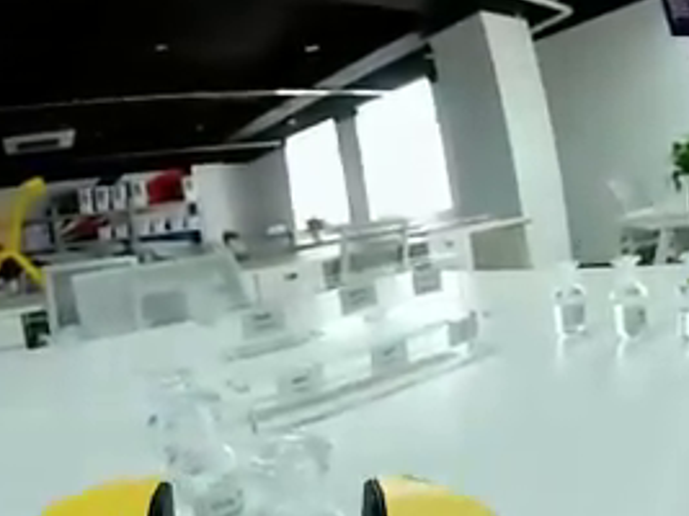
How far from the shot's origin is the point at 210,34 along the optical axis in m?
4.264

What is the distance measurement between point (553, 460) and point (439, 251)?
320.3 cm

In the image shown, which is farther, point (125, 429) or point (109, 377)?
point (109, 377)

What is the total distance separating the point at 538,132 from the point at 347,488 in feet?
15.910

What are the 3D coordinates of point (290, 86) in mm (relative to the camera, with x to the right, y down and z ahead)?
(-561, -1849, 5685)

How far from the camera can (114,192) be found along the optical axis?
17.793ft

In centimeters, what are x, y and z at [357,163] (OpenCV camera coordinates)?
(15.2, -103.6, 600.4)

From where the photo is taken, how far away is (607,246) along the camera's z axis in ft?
17.131

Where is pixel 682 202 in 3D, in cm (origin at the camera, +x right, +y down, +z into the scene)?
(174.1, -24.1, 239.7)

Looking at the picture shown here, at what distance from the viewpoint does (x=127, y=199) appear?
5471 mm

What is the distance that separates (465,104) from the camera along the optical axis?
4819 millimetres

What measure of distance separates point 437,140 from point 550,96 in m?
1.391

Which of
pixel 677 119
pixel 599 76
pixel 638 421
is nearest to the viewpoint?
pixel 638 421

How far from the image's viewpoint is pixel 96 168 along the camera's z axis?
5521 mm

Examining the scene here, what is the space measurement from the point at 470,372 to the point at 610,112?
5.292 metres

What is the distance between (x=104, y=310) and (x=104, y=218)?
4651mm

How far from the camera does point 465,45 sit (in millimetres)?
4672

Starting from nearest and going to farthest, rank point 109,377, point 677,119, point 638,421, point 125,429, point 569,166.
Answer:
point 638,421 → point 125,429 → point 109,377 → point 677,119 → point 569,166

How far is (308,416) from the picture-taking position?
20.61 inches

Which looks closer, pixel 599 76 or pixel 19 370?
pixel 19 370

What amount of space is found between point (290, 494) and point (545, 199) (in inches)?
191.71

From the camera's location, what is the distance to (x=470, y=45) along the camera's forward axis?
4618 mm

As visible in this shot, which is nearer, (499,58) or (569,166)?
(499,58)
